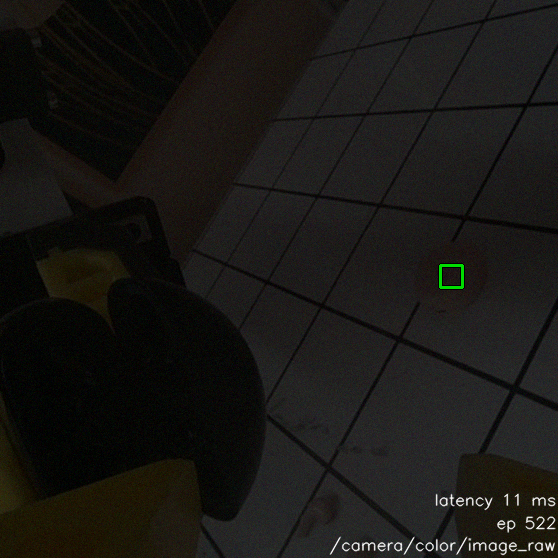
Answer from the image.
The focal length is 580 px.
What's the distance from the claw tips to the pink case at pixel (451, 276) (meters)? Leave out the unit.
0.302
